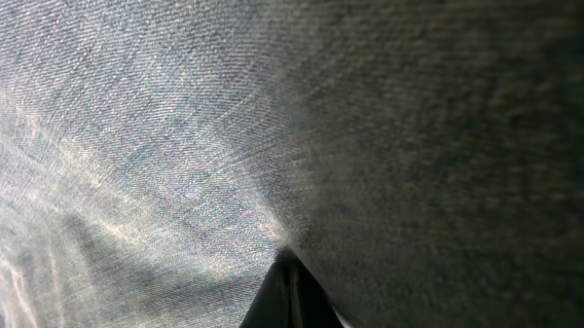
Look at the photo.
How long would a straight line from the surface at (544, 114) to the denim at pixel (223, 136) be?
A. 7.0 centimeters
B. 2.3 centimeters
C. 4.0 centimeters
A.
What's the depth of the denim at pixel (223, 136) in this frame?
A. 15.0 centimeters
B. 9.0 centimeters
B.
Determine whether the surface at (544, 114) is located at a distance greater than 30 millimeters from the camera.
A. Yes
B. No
A.
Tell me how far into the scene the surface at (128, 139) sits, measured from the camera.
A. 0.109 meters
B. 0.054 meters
A.
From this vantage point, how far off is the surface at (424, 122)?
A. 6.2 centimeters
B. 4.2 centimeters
A.
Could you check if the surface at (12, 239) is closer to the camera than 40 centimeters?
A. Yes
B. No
A.
